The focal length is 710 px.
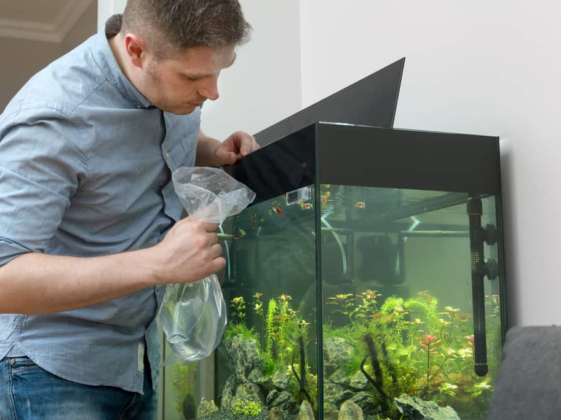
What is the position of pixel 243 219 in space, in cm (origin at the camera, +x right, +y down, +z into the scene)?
(-10, 3, 189)

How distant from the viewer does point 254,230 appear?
1.84m

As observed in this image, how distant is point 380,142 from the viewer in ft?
5.27

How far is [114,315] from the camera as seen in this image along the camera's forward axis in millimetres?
1529

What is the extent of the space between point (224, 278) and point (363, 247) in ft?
1.58

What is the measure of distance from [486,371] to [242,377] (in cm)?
60

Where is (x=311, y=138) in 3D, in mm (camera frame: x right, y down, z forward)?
(68, -157, 1549)

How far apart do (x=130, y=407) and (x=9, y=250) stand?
0.52 m

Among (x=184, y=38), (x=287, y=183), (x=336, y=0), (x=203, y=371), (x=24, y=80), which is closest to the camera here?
(x=184, y=38)

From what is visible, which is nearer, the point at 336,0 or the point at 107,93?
the point at 107,93

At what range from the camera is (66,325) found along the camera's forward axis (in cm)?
149

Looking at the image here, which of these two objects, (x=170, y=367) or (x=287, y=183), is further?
(x=170, y=367)

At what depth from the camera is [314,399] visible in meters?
1.50

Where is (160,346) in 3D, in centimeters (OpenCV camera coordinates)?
(-30, 34, 175)

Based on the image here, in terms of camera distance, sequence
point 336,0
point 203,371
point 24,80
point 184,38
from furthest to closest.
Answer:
point 24,80 > point 336,0 > point 203,371 > point 184,38

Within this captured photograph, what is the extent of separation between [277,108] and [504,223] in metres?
1.37

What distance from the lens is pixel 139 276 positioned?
4.42ft

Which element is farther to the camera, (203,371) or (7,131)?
(203,371)

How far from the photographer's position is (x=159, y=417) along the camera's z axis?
6.80 ft

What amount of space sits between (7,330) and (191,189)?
18.8 inches

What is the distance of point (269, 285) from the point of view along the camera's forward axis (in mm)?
1754

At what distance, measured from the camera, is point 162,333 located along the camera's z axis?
1.80m

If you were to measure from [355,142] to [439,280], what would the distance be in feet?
1.28
